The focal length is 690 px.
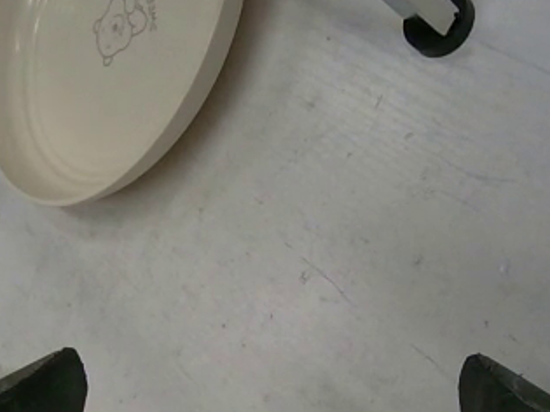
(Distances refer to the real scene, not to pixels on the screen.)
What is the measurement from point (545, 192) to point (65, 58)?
0.275 metres

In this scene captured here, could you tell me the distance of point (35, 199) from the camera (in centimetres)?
33.9

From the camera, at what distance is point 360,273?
241 millimetres

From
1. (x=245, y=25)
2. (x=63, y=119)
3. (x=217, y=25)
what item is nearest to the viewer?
(x=217, y=25)

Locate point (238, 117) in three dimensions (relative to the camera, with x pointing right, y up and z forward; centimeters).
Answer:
(-1.5, 3.6, 29.7)

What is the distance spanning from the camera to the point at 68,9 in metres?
0.390

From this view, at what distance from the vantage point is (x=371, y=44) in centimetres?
25.9

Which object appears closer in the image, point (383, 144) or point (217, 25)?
point (383, 144)

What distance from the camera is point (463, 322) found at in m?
0.212

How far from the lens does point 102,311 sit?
1.090 ft

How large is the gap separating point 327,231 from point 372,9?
8.3 cm

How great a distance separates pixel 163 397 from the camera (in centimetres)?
29.3

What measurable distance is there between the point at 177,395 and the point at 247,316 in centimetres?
5.1

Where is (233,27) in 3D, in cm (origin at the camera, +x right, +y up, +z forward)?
(-1.7, 7.2, 28.9)

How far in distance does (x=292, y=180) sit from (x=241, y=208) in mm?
27

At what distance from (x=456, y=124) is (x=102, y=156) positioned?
7.34 inches

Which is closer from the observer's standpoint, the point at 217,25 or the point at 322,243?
the point at 322,243

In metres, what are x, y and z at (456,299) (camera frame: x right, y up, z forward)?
(0.058, -0.030, 0.216)

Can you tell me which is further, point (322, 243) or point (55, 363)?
point (322, 243)

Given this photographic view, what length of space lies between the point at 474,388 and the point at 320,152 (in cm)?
14.2

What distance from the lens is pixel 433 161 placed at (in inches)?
9.13

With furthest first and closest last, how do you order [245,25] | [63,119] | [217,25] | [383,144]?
[63,119] > [245,25] > [217,25] > [383,144]

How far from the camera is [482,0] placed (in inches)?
9.17
